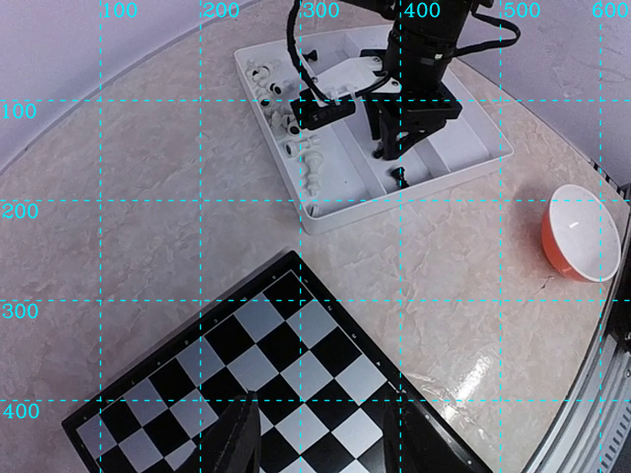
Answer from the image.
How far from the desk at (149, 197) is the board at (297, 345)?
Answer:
0.220 meters
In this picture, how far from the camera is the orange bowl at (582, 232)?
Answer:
0.335 meters
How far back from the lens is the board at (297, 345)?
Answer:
0.279 meters
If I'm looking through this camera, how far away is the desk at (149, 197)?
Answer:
0.344 meters
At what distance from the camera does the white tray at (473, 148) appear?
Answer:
0.404 meters
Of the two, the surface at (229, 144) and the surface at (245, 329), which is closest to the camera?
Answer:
the surface at (245, 329)
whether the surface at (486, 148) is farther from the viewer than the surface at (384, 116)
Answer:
yes
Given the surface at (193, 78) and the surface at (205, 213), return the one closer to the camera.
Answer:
the surface at (205, 213)
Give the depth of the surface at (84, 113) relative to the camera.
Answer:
0.389 meters
